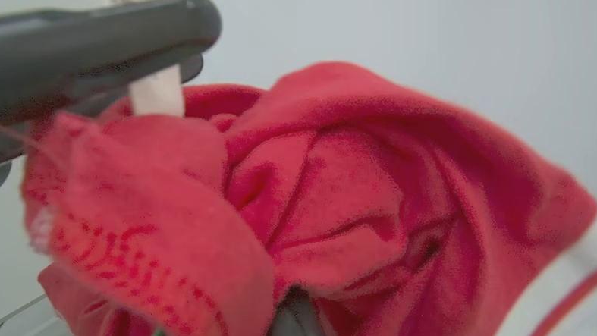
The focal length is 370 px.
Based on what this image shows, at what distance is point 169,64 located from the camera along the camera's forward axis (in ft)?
0.322

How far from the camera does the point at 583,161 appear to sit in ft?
1.809

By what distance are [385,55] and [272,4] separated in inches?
10.36

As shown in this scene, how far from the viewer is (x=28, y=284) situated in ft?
1.991

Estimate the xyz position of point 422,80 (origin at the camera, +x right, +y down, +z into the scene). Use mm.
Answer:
(196, -139, 645)

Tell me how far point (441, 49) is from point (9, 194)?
73.6cm

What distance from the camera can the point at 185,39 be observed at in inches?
3.89

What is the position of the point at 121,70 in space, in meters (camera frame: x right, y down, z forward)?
(-0.041, -0.023, 0.083)

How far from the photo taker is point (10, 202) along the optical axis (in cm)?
56.1

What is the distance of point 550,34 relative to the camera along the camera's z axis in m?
0.527

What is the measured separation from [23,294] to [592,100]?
945mm

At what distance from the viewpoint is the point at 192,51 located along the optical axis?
4.06 inches

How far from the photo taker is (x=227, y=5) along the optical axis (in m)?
0.839

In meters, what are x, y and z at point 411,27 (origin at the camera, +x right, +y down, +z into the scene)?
(0.172, -0.218, 0.628)

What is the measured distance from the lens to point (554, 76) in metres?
0.540
